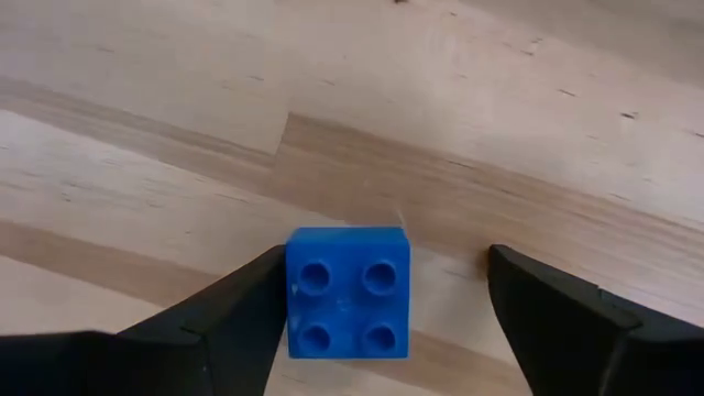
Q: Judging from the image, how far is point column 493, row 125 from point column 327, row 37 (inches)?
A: 2.1 in
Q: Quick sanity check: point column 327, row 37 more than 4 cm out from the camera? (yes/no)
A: Yes
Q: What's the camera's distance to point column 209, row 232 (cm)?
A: 10.5 cm
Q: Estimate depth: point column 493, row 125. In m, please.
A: 0.102 m
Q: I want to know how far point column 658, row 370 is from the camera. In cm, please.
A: 5.2 cm
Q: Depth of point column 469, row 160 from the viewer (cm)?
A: 10.3 cm
